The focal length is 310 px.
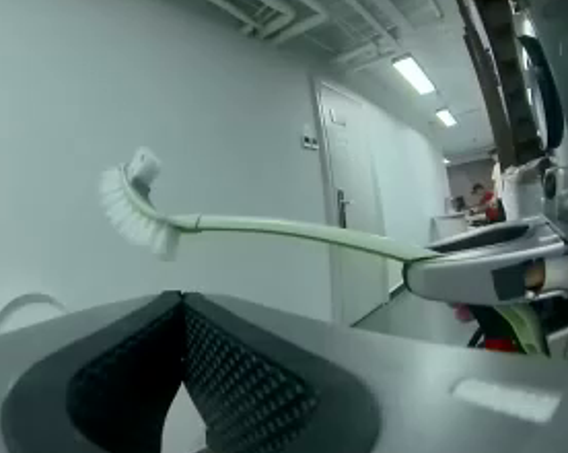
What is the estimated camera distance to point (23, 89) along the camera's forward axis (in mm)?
778

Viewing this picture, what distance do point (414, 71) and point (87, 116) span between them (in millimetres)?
3352

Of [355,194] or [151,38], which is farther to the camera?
[355,194]

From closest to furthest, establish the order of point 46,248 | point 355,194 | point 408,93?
1. point 46,248
2. point 355,194
3. point 408,93

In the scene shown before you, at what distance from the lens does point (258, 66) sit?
1.968 m

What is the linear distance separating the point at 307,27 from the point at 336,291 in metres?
1.970

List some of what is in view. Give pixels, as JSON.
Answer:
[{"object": "brush", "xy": [130, 206]}]

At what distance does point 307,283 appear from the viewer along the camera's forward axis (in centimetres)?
225.3

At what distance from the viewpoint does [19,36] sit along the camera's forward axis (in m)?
0.735

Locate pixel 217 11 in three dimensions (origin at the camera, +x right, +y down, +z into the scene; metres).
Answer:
(-0.356, -1.380, 1.673)

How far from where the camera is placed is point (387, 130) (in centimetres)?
408.6

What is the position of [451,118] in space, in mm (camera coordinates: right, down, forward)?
(2992, -1695, 5251)

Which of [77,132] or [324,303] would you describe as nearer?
[77,132]

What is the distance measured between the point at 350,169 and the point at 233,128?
155.6 centimetres

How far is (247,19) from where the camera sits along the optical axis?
1.708 m

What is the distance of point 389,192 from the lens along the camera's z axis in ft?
12.513

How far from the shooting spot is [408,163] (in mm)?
4698

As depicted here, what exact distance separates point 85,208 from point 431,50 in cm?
355.0
